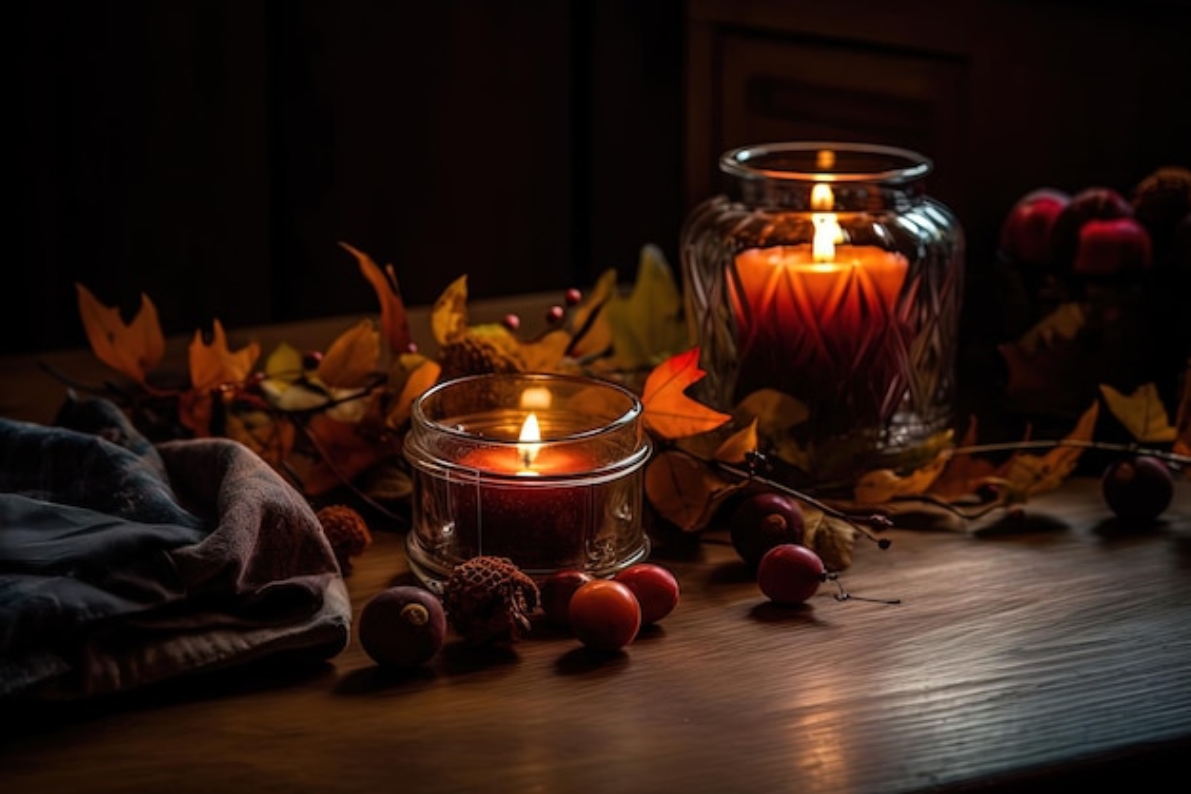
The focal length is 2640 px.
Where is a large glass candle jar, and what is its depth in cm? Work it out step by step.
Pixel: (826, 307)
Endpoints: (796, 143), (860, 475)
Size in pixels = √((860 - 796)² + (475 - 143)²) = 338 px
Physical size ≈ 15.0 cm
Distance = focal length × physical size / size in pixels = 2640 × 15.0 / 338 = 117.2 cm
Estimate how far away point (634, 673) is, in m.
0.997
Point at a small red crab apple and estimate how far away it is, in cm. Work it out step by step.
Pixel: (765, 524)
Endpoints: (733, 545), (800, 505)
Size in pixels = √((800 - 733)² + (545 - 505)²) = 78 px
Physical size ≈ 3.2 cm
Distance = focal length × physical size / size in pixels = 2640 × 3.2 / 78 = 108.3 cm
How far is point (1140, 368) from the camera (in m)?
1.250
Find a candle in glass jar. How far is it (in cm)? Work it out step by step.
Pixel: (820, 322)
Endpoints: (782, 246), (868, 419)
Size in pixels = √((868 - 782)² + (419 - 246)²) = 193 px
Physical size ≈ 8.5 cm
Distance = focal length × physical size / size in pixels = 2640 × 8.5 / 193 = 116.3 cm
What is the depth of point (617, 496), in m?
1.066
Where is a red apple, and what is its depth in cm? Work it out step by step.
Pixel: (1081, 216)
Endpoints: (1051, 254), (1115, 191)
Size in pixels = √((1115 - 1051)² + (254 - 191)²) = 90 px
Physical size ≈ 4.3 cm
Distance = focal length × physical size / size in pixels = 2640 × 4.3 / 90 = 126.1 cm
